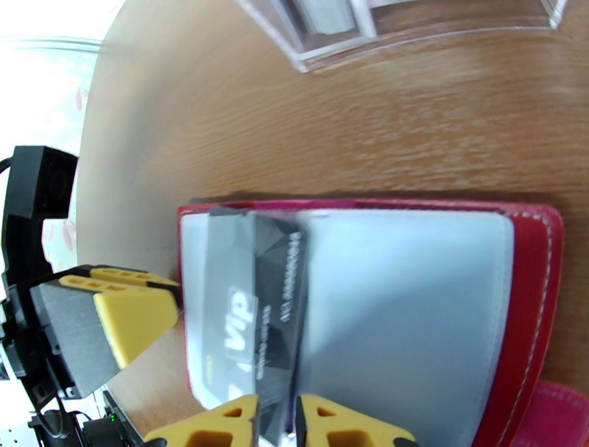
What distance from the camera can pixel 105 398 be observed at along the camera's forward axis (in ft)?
1.27

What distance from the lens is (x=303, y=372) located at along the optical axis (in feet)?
0.33

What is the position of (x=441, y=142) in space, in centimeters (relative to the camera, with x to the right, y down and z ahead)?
(4.0, -2.6, 7.2)

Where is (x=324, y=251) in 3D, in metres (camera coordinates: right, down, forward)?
(0.010, 0.003, 0.094)

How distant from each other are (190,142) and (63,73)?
2.160 feet

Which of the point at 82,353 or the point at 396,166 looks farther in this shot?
the point at 82,353

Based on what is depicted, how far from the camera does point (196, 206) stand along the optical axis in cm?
14.9

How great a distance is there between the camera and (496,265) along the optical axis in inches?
2.40

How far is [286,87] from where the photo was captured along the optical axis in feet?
0.36

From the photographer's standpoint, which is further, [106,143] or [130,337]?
[106,143]

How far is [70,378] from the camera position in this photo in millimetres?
112

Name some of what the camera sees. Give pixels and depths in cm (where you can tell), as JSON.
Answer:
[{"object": "bench", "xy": [442, 133], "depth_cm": 7.2}, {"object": "black card", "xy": [250, 315]}, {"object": "card holder", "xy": [534, 295], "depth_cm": 5.4}]

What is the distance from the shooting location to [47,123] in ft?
1.56

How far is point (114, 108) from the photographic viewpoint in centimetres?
29.5

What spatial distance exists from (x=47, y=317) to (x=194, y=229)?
0.290ft

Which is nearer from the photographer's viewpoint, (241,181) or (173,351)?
(241,181)

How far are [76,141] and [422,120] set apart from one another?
2.348ft

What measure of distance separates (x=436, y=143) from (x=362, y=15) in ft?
0.14
